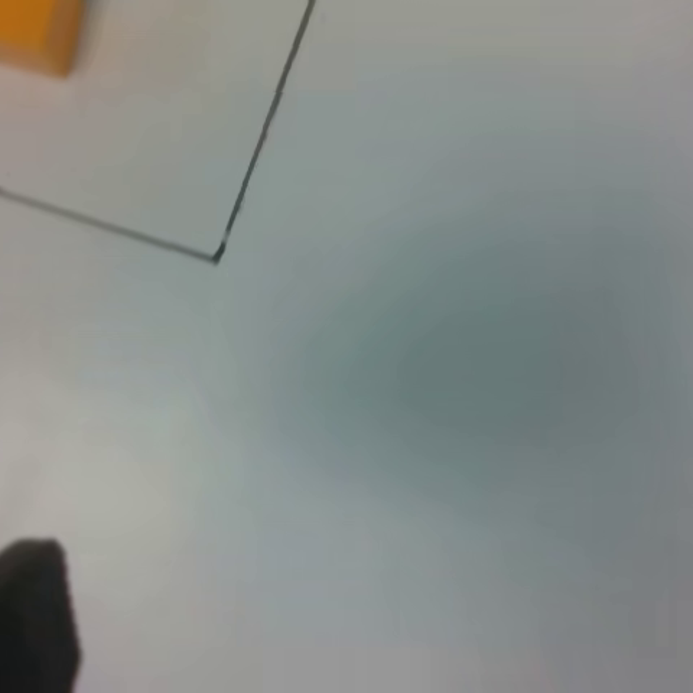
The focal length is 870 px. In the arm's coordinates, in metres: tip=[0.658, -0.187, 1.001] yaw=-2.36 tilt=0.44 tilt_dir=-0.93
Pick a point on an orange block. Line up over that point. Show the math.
Orange block: pixel (32, 35)
Where the gripper would land: (323, 450)
Gap right in the picture ≈ -0.110 m
Gap up in the picture ≈ 0.161 m
Picture right, in the arm's axes = (cos(yaw), sin(yaw)) = (cos(-2.36), sin(-2.36)) = (-0.710, -0.704)
Picture up, in the arm's axes = (-sin(yaw), cos(yaw)) = (0.704, -0.710)
Move = gap right * picture right + gap up * picture up = -0.110 * (-0.710, -0.704) + 0.161 * (0.704, -0.710) = (0.191, -0.037) m
Goal = tip + move = (0.658, -0.187) + (0.191, -0.037) = (0.849, -0.224) m
Length of the move = sqrt(0.191^2 + (-0.037)^2) = 0.195 m
Lined up before moving (within 0.02 m)? 0.195 >= 0.02, so no
